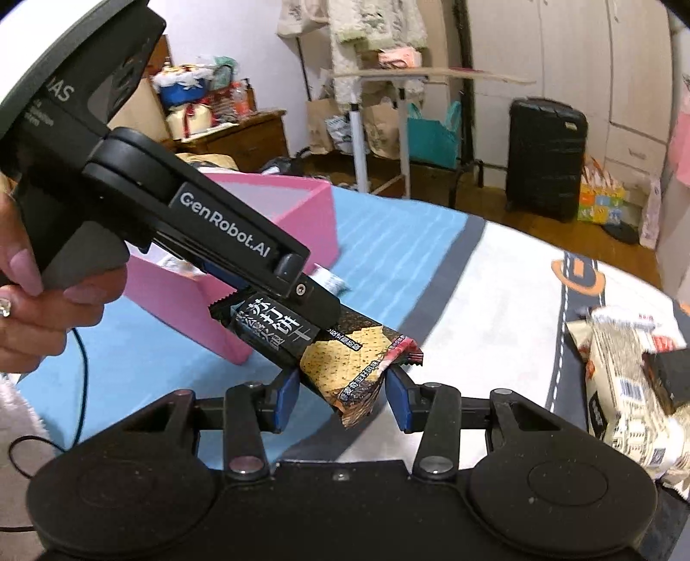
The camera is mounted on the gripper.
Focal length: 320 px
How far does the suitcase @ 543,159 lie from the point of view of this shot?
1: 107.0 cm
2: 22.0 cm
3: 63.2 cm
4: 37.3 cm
1

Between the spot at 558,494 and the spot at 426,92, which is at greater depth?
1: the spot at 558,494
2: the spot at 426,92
2

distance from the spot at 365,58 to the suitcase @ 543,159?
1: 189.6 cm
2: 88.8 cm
2

